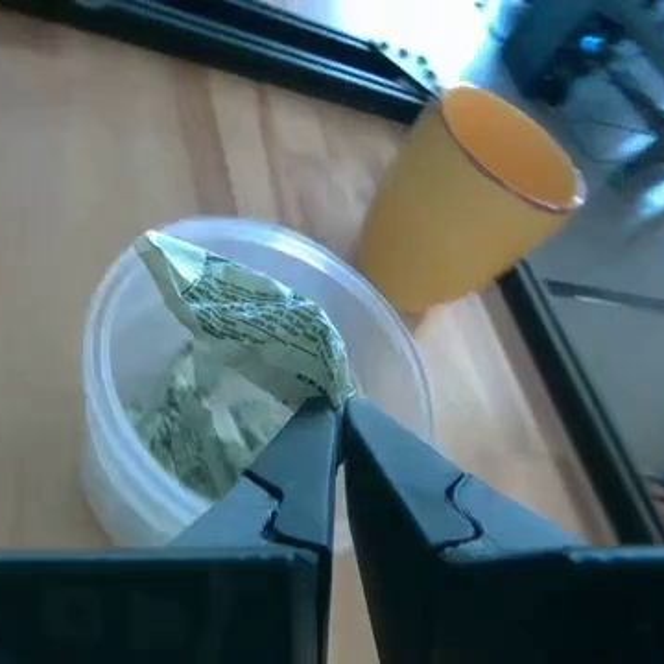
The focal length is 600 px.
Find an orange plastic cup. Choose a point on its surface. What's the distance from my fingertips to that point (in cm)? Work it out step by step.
Where the fingertips would meet: pixel (351, 431), depth ≈ 10.9 cm
Orange plastic cup: pixel (478, 194), depth ≈ 26.5 cm
Forward = object depth - fingertip depth = 26.5 - 10.9 = 15.6 cm
Right of the fingertips ≈ 7.1 cm
Down from the fingertips ≈ -7.7 cm
Straight-line distance = sqrt(forward^2 + right^2 + down^2) = sqrt(15.6^2 + 7.1^2 + (-7.7)^2) = 18.8 cm
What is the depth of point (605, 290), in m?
2.27
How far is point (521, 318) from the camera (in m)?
0.39
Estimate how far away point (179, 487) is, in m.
0.14
